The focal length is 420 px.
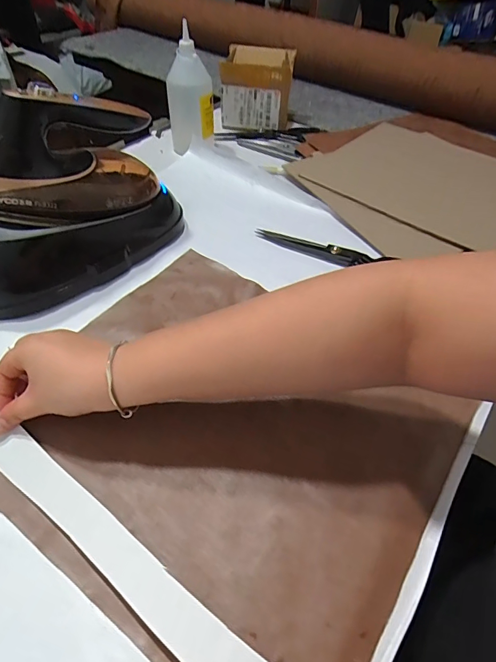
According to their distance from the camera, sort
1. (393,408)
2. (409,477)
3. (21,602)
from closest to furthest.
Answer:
1. (21,602)
2. (409,477)
3. (393,408)

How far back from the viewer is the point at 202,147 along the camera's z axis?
2.441 ft

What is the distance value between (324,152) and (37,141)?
52.2cm

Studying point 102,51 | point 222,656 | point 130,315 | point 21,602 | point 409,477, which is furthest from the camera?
point 102,51

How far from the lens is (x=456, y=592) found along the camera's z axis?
0.344 m

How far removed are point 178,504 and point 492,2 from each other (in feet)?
7.173

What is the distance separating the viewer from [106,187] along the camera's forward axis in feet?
1.682

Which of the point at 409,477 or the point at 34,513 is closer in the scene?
the point at 34,513

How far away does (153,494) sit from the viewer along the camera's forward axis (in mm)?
362

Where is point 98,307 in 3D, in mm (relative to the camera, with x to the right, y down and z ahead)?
(-182, -28, 514)

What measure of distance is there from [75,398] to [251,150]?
2.045ft

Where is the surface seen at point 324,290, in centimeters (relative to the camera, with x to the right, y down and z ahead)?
(5.7, -3.1, 31.6)

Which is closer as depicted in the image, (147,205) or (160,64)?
(147,205)

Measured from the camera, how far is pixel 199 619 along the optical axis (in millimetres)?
291

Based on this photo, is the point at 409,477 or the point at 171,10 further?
the point at 171,10

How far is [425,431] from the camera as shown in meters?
0.414

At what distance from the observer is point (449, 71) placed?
2.688ft

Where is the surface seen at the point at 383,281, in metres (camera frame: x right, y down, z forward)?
(0.098, -0.036, 0.304)

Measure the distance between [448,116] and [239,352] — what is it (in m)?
0.870

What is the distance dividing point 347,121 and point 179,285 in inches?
26.34

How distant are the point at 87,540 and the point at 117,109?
46.5cm

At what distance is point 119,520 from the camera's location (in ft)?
1.125

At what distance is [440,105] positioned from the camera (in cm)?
88.5
